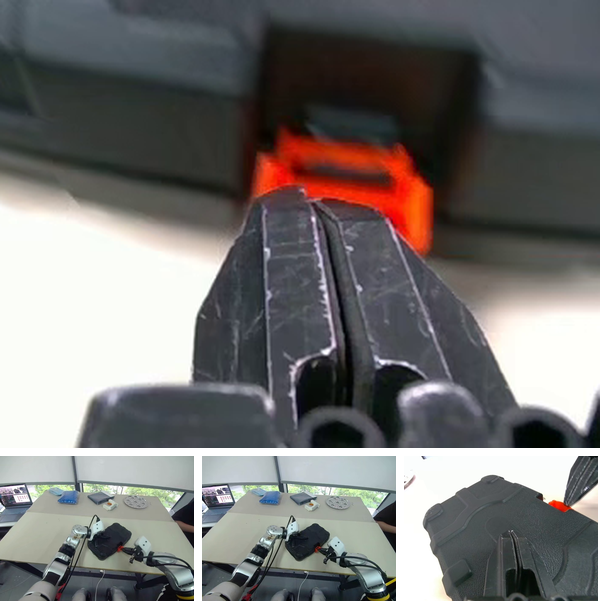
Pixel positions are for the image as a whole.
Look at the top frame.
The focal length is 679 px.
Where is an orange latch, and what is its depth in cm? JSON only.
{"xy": [340, 184], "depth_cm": 12.0}
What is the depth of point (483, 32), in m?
0.109
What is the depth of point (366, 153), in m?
0.117
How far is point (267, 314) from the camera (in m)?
0.067
